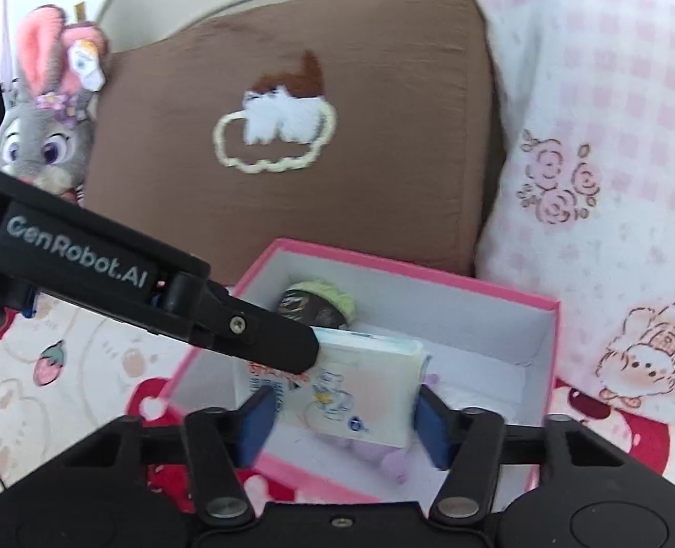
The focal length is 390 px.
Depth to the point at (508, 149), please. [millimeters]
Roughly 317 mm.
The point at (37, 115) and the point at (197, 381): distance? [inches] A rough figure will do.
Roughly 20 in.
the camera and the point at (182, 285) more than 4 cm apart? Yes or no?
Yes.
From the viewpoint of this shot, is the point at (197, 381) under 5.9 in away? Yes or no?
No.
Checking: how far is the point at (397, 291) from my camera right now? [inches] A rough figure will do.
Roughly 15 in.
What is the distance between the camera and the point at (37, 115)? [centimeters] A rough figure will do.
Roughly 45 cm.
